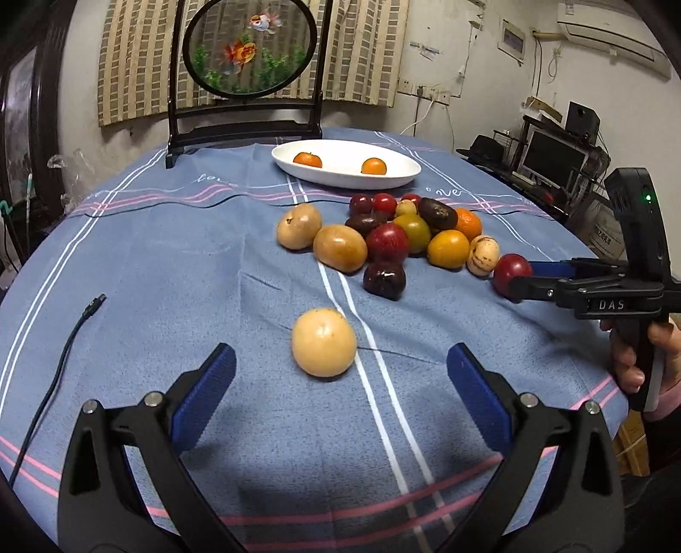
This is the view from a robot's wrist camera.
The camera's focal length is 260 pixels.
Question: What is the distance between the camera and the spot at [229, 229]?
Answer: Looks like 9.7 inches.

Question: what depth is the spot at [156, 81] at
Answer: It's about 28.2 inches away.

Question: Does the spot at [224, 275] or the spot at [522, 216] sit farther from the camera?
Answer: The farther one is the spot at [522, 216].

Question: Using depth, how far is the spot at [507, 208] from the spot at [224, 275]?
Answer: Approximately 18.1 inches.

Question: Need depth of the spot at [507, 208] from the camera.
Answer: 15.6 inches, roughly.

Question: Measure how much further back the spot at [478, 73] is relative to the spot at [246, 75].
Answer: 24.7 inches behind.

